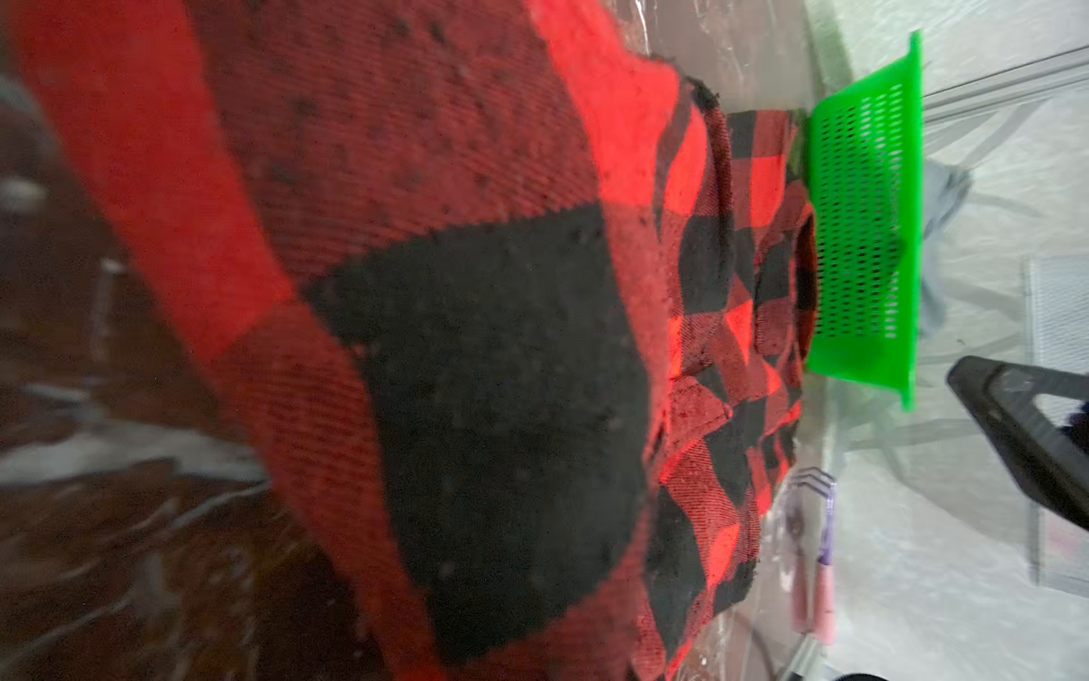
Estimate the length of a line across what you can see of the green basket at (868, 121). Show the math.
Real size ≈ 31.6 cm
Edge pixels: (864, 383), (866, 77)
Apparent size = √((866 - 864)² + (383 - 77)²) = 306 px
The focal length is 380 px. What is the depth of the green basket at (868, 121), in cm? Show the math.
Depth = focal length · real size / apparent size = 380 · 31.6 / 306 = 39.2 cm
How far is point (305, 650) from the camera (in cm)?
8.2
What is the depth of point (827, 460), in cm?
56.6
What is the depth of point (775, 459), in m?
0.26
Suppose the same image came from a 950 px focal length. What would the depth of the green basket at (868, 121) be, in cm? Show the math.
Depth = focal length · real size / apparent size = 950 · 31.6 / 306 = 98.1 cm
